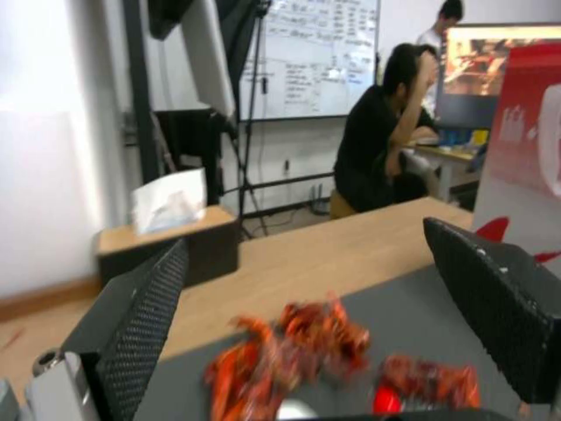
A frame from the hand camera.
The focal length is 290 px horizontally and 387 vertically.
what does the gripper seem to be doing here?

it seems to be reaching toward the reddish-orange pieces on the dark surface, maybe to pick them up.

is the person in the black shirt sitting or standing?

sitting

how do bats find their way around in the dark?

most of them make high-pitched sounds and listen for the echoes.

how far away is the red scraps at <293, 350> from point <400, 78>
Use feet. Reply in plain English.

My estimate is 5.5 ft.

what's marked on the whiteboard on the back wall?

rows of dark handwriting

